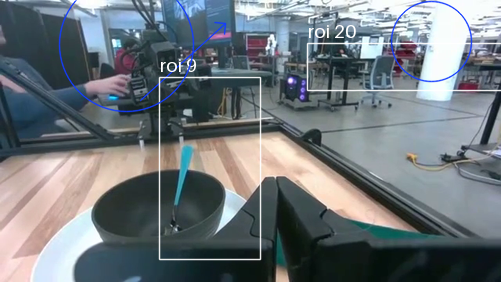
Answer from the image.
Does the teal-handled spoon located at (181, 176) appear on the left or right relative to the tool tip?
Left.
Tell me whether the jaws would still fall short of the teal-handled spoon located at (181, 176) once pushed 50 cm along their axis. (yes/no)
No.
